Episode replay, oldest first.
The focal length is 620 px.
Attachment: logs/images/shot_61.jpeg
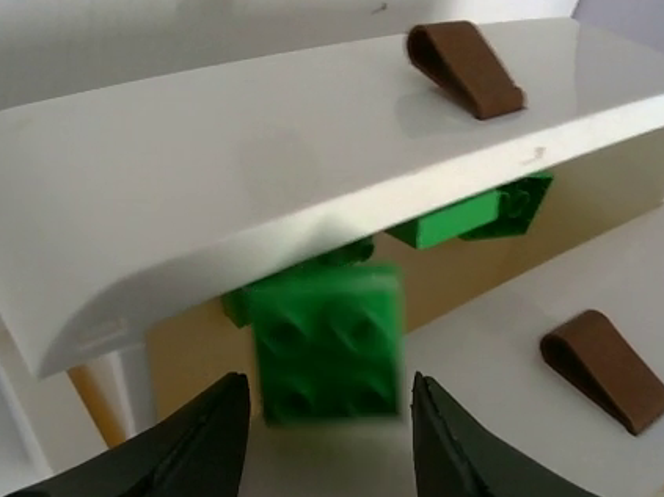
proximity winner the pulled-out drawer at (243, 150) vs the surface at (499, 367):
The pulled-out drawer at (243, 150)
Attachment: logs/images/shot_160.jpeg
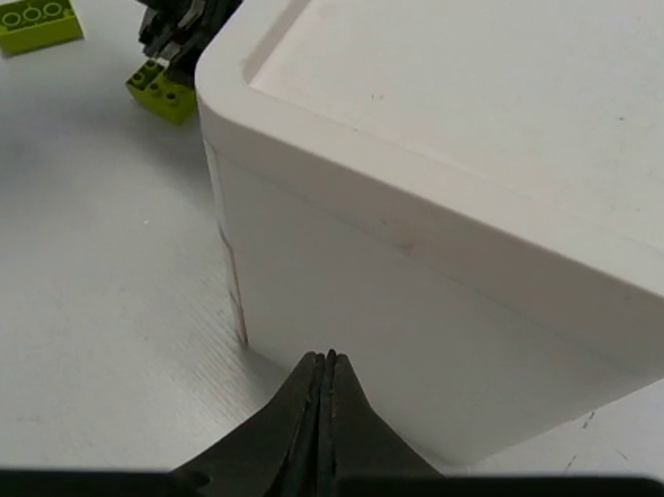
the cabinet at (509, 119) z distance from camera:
221 mm
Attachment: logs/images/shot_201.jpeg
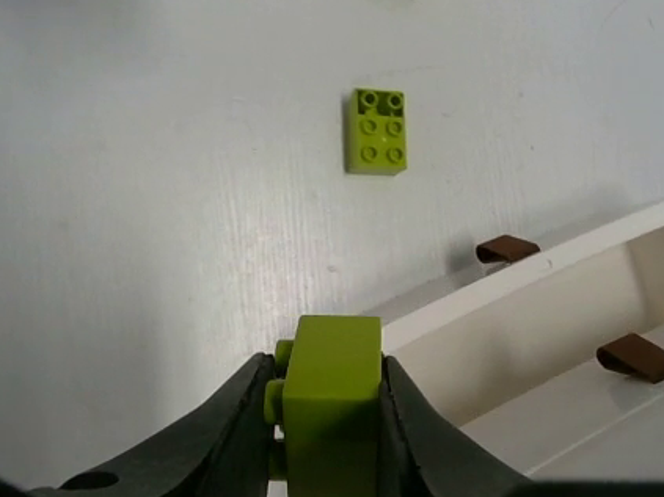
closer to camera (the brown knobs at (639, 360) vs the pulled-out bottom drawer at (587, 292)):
The brown knobs
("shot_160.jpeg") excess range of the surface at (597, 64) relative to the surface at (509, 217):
61 mm
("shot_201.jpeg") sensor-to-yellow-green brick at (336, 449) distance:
128 mm
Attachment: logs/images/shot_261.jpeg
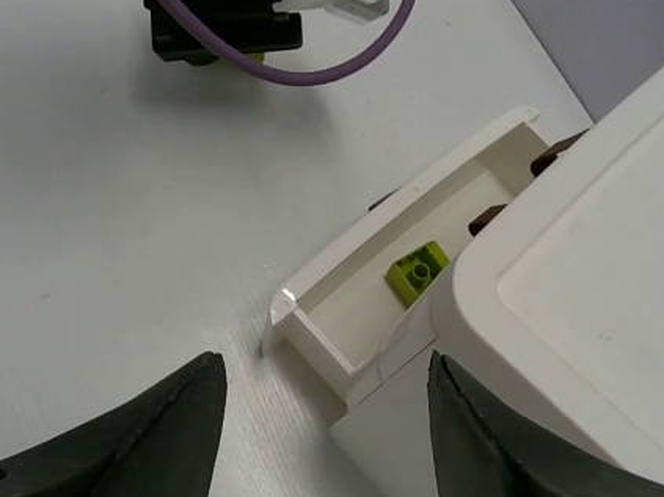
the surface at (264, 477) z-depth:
397 mm
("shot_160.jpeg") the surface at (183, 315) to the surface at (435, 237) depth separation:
238 mm
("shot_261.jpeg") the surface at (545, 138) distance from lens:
462 mm
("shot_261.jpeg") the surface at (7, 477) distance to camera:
74 mm
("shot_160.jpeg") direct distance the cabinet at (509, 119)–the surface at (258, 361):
260 mm
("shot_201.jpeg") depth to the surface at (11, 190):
332 mm
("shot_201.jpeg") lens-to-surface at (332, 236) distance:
376 mm
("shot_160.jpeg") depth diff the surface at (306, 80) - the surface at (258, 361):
-198 mm
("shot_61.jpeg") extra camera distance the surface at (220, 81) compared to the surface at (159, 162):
34 mm
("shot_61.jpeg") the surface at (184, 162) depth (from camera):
143 mm
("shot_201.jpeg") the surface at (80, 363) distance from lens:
330 mm
